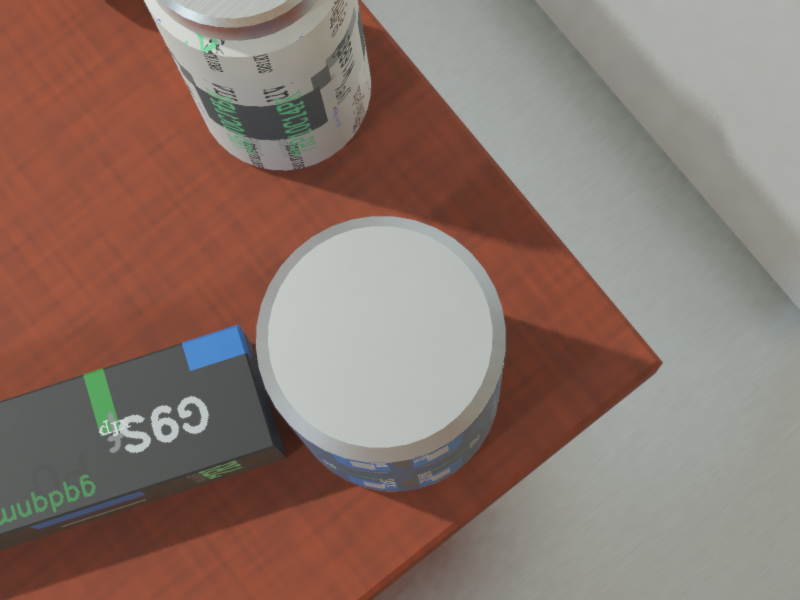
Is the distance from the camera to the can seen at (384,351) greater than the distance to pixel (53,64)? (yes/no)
no
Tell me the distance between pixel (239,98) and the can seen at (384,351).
9.8 centimeters
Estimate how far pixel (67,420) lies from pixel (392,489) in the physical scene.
11.2 centimeters
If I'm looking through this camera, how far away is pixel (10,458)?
58.3 centimeters
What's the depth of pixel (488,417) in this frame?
55.7 centimeters
